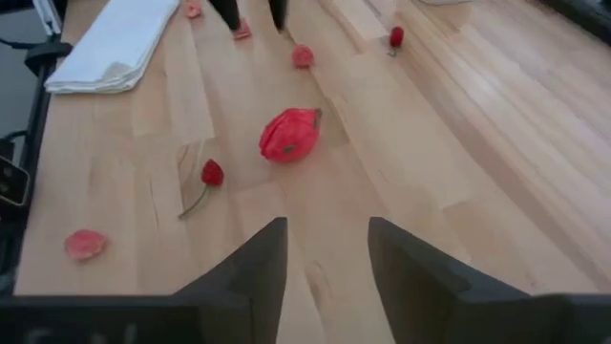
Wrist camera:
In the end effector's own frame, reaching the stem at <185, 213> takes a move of 12.6 cm to the left, 8.8 cm down and 17.3 cm forward.
